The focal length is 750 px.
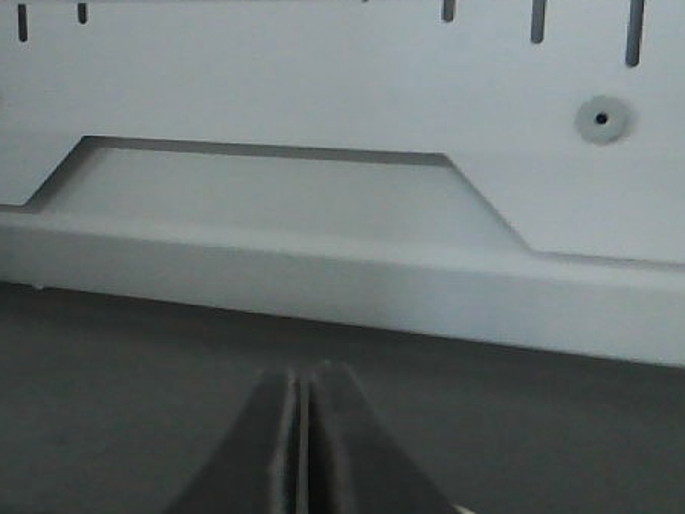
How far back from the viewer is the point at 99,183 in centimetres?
109.5

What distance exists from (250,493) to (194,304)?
1035 mm

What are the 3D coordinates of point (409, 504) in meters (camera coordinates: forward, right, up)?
(0.082, 0.007, -0.026)

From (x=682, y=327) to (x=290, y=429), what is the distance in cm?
90.3

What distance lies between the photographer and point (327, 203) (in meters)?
1.00

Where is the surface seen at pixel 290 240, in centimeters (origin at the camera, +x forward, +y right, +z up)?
(102.7, -6.9, 2.3)

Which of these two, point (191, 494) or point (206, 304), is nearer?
point (191, 494)

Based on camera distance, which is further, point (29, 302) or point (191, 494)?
point (29, 302)

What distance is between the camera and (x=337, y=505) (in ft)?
0.27

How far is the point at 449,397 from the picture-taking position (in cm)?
80.5

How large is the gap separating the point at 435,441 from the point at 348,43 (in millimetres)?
486

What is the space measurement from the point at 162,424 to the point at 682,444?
0.48m

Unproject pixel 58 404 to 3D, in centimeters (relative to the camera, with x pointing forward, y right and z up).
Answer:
(74.7, -28.0, -14.7)

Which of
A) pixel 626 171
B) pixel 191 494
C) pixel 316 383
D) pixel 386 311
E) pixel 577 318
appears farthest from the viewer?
pixel 386 311

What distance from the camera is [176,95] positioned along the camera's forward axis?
100.4cm

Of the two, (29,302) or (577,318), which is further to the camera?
(29,302)

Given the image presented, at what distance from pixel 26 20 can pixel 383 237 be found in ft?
1.93

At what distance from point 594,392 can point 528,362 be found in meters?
0.10

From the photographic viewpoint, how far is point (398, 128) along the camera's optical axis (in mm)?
928

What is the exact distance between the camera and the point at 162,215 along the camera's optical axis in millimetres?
1077

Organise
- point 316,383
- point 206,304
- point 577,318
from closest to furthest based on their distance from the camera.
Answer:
point 316,383 < point 577,318 < point 206,304

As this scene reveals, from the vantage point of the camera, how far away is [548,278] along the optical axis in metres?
0.94

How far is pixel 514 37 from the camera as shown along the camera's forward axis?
0.86m
